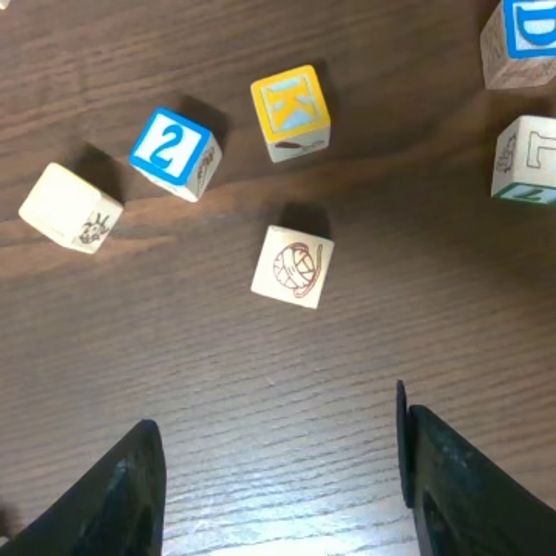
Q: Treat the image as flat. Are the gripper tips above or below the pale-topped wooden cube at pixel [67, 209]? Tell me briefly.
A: The gripper tips appear below the pale-topped wooden cube at pixel [67, 209] in the image.
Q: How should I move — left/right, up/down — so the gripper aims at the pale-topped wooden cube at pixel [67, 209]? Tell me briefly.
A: 3.7 inches left and 0.2 inches up, then it's aligned.
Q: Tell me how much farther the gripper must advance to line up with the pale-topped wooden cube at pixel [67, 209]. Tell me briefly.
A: 5.8 inches.
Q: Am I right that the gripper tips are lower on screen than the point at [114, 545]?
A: No.
